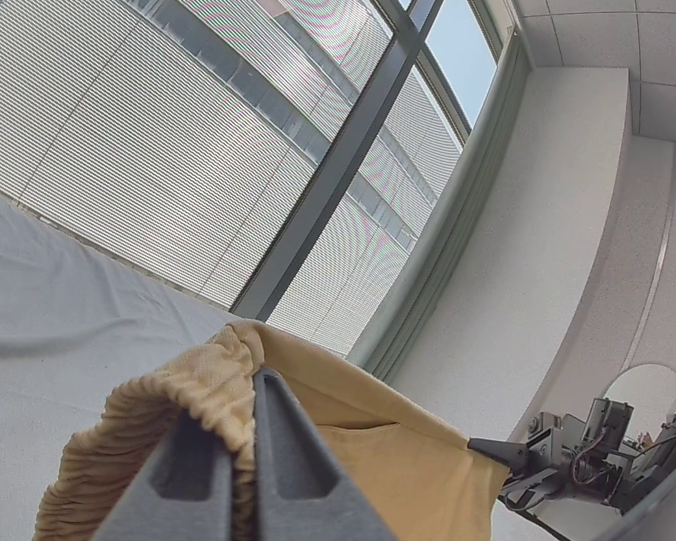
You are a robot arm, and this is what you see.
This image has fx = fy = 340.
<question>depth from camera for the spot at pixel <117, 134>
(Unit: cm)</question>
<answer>85.0</answer>
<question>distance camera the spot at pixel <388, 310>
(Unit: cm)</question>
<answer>190.0</answer>
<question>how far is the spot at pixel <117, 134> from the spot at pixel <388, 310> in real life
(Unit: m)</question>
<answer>1.559</answer>
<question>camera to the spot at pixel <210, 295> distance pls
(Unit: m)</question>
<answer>1.345</answer>
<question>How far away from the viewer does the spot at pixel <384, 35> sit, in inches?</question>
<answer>60.3</answer>
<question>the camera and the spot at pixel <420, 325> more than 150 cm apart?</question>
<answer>yes</answer>
